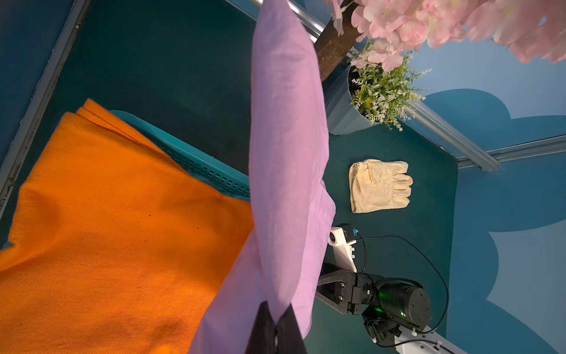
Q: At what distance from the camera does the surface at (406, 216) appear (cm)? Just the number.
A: 62.4
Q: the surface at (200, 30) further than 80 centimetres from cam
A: no
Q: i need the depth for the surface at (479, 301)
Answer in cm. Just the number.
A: 65.0
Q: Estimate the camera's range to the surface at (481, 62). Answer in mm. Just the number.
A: 446
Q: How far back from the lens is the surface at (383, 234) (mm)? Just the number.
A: 579
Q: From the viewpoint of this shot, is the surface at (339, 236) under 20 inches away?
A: yes
